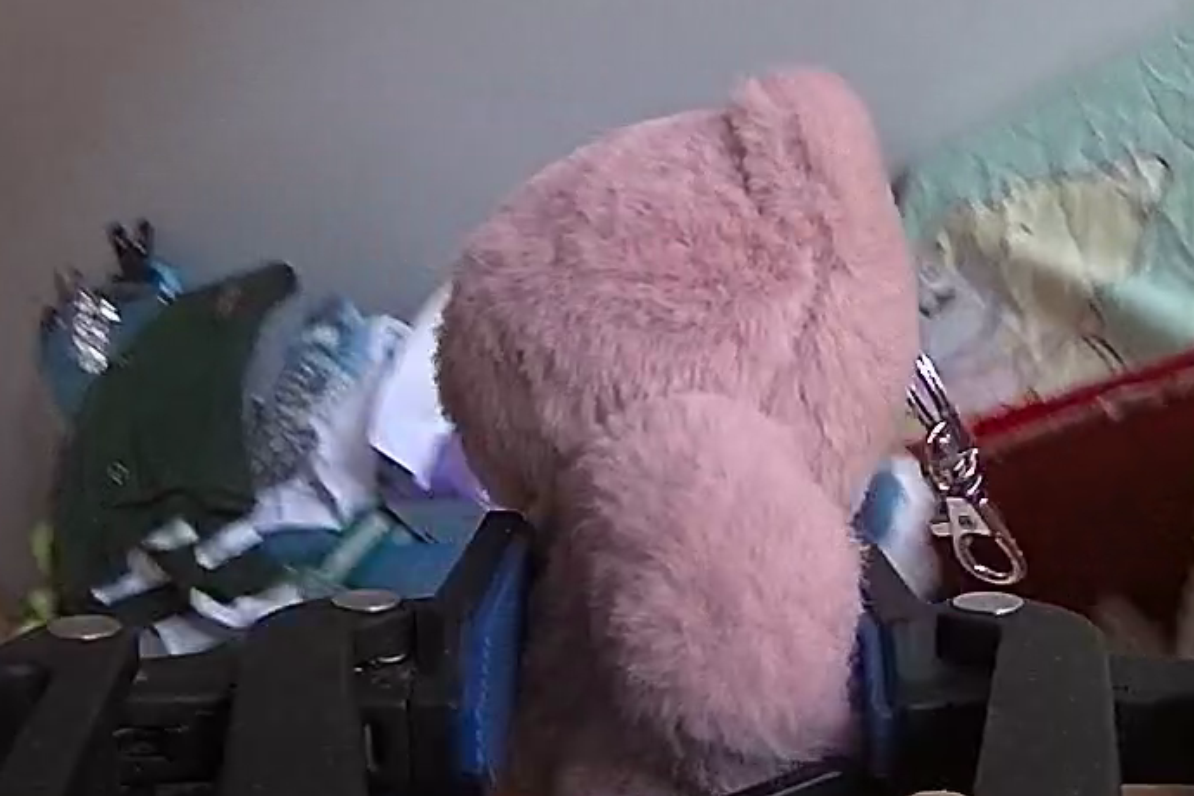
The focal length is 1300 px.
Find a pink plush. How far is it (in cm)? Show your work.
Position in the image: (679, 333)
Endpoints: (488, 486), (895, 430)
Size in pixels = √((895 - 488)² + (486 - 430)²) = 411 px
Actual size ≈ 4.3 cm
Depth = focal length · actual size / size in pixels = 1300 · 4.3 / 411 = 13.6 cm
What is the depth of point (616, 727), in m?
0.11
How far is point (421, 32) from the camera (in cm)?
76.9
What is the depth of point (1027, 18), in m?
0.64
